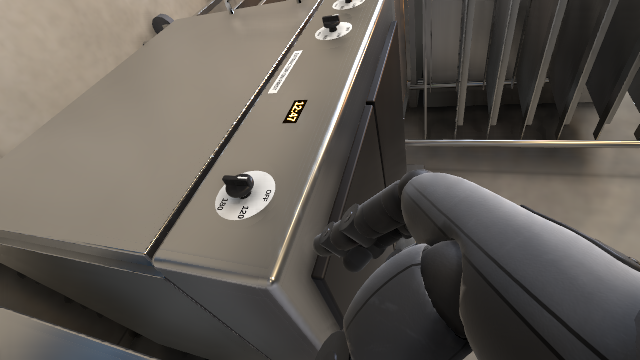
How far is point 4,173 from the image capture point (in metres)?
0.605

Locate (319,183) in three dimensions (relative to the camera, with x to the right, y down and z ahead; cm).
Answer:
(-0.1, 0.4, 41.0)

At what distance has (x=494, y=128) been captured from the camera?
1408 mm

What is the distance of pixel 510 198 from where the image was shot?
1157mm

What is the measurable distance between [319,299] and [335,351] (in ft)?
1.143

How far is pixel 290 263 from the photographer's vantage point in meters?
0.341

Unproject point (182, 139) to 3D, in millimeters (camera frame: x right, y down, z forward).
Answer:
(-230, -68, 535)

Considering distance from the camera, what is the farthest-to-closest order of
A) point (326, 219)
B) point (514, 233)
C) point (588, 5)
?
point (588, 5), point (326, 219), point (514, 233)

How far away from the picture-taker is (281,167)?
0.422 m

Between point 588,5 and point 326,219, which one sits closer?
point 326,219

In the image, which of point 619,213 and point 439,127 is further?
point 439,127

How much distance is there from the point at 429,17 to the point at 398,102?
0.597m

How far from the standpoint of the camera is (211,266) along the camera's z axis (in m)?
0.342

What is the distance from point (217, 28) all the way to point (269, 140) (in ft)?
1.933

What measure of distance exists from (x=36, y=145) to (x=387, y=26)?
32.45 inches

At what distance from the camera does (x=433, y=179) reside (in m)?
0.115

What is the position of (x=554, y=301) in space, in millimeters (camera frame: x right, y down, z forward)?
(40, 21, 55)

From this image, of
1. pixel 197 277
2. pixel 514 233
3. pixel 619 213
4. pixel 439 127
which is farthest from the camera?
pixel 439 127

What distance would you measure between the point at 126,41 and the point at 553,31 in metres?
1.279

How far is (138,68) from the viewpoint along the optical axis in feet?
2.686

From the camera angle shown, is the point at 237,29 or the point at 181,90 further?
the point at 237,29

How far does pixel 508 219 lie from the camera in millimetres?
77

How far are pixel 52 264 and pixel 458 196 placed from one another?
0.664 meters
